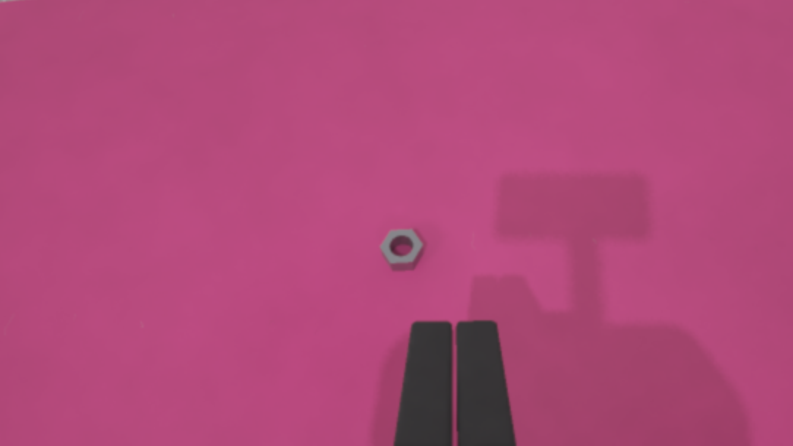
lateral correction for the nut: left
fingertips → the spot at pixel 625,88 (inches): 10.0
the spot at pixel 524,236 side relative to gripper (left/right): right
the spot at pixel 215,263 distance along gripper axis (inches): 5.1
